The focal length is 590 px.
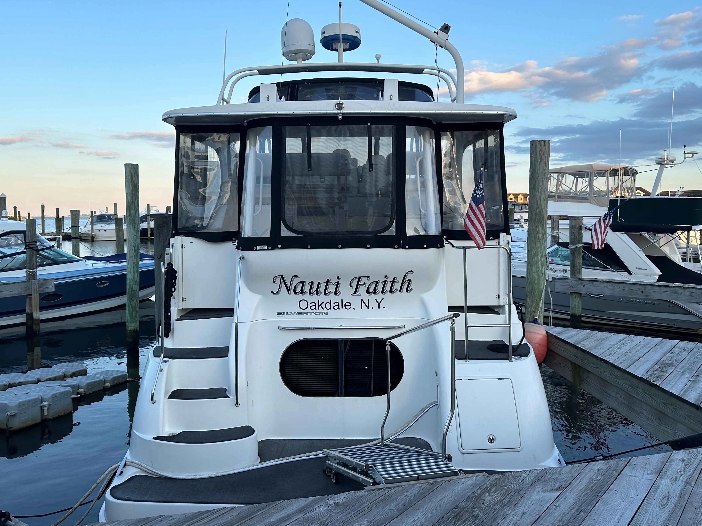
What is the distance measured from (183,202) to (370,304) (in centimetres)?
205

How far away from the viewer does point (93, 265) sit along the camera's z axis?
52.6 feet

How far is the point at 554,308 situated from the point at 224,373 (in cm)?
1247

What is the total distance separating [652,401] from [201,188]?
4.98m

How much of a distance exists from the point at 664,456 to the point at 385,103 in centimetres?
327

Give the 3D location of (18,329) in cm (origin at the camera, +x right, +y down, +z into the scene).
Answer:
(-820, 164, 1444)

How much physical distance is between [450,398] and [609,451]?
4.83 meters

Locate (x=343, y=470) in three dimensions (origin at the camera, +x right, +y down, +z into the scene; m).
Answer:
(-0.05, 1.32, 3.79)

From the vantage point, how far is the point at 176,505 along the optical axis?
146 inches

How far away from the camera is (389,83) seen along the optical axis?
5.61 m

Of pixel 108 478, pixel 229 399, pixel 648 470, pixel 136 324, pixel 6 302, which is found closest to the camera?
pixel 648 470

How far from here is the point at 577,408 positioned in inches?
378

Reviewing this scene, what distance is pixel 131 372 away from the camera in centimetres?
1106

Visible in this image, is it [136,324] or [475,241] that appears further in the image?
[136,324]

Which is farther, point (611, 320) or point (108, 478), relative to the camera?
point (611, 320)

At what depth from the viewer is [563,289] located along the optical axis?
1088 cm

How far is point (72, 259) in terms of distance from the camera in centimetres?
1598

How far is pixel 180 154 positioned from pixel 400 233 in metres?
2.27

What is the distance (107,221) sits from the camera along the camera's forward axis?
4864cm

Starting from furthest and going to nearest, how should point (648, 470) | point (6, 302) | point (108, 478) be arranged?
point (6, 302) > point (108, 478) > point (648, 470)

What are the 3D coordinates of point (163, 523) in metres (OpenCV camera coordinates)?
(-0.93, 1.29, 2.94)

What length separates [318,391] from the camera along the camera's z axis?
16.3 ft

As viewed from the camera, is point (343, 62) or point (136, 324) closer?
point (343, 62)
